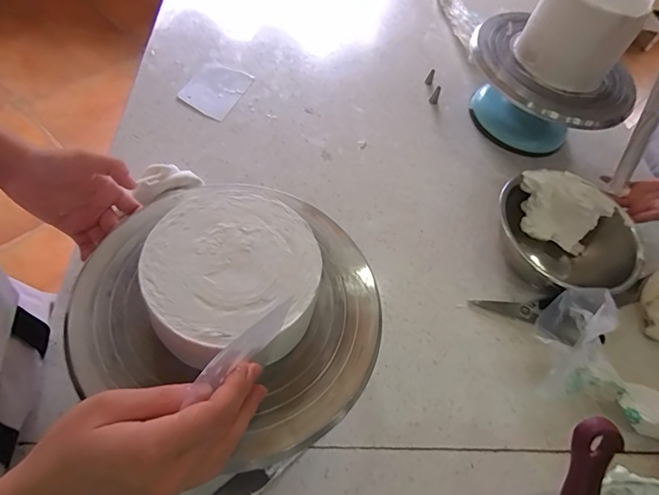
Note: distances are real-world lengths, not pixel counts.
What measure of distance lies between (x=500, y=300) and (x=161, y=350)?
0.475 m

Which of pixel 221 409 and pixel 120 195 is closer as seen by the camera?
pixel 221 409

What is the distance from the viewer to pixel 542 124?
818 mm

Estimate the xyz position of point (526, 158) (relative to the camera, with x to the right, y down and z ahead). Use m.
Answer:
(0.371, -0.167, 0.826)

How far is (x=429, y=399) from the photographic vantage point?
55.2 cm

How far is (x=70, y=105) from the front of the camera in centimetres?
169.0

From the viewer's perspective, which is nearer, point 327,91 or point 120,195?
point 120,195

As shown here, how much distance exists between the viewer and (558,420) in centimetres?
55.9

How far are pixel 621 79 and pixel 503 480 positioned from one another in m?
0.709

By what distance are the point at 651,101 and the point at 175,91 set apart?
2.362 feet

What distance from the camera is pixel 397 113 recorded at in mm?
822

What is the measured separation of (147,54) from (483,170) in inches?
24.81

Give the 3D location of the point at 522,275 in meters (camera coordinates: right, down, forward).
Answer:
(0.296, 0.042, 0.671)

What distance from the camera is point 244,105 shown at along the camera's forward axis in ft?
2.492

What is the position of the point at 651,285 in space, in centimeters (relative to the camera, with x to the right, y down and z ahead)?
(50.9, 5.9, 69.1)

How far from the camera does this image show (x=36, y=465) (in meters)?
0.253

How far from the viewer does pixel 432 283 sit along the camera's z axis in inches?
25.41

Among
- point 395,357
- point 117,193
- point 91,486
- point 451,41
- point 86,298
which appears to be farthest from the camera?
point 451,41

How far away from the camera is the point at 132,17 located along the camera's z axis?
1876mm

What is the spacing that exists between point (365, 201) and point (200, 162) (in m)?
0.264

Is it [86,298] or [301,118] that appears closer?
[86,298]

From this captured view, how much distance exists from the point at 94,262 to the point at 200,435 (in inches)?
9.97

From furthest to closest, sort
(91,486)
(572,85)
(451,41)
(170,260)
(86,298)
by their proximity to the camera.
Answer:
(451,41) → (572,85) → (86,298) → (170,260) → (91,486)
